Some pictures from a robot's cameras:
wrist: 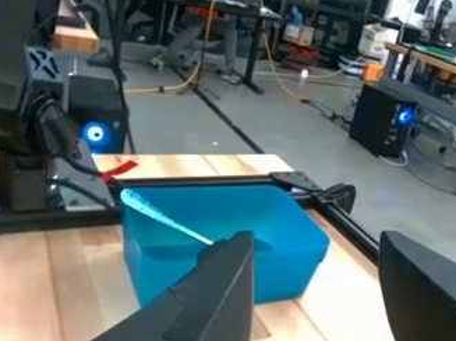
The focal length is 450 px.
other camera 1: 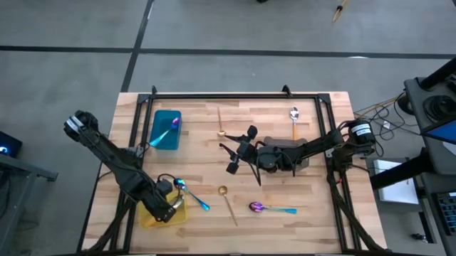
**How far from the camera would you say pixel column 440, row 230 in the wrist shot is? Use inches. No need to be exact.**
99 inches

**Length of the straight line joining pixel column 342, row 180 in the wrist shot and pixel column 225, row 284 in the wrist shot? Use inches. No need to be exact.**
117 inches

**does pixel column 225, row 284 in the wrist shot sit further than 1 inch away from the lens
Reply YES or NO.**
YES

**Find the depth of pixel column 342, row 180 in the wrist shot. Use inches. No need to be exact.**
116 inches

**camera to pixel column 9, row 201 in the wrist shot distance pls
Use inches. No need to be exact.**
19 inches

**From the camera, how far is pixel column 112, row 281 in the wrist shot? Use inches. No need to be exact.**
17 inches

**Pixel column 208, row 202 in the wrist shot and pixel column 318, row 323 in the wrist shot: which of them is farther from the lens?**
pixel column 208, row 202 in the wrist shot

